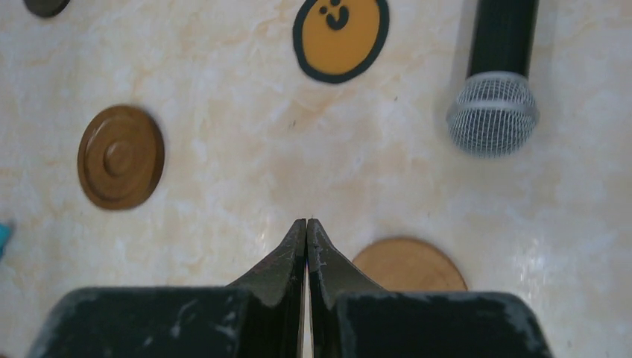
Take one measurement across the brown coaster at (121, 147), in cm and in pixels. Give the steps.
Physical span ~ 10.6 cm
Opposite edges: (121, 105), (121, 209)
Span in the image = 209 - 105 = 104 px
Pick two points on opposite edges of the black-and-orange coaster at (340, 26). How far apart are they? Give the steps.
Physical span ~ 7.8 cm
Opposite edges: (294, 41), (384, 41)
Span in the image = 384 - 294 = 90 px
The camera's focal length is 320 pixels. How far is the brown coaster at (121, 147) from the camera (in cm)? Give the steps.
Depth = focal length * physical span / span in the image = 320 * 10.6 / 104 = 32.6 cm
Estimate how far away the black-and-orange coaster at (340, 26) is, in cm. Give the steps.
Depth = focal length * physical span / span in the image = 320 * 7.8 / 90 = 27.7 cm
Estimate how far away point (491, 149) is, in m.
0.20
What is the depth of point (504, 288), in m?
0.21
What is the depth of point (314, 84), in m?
0.27
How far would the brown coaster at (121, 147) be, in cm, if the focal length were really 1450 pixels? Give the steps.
Depth = focal length * physical span / span in the image = 1450 * 10.6 / 104 = 147.8 cm
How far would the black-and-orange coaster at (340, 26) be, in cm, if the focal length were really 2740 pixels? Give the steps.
Depth = focal length * physical span / span in the image = 2740 * 7.8 / 90 = 237.5 cm
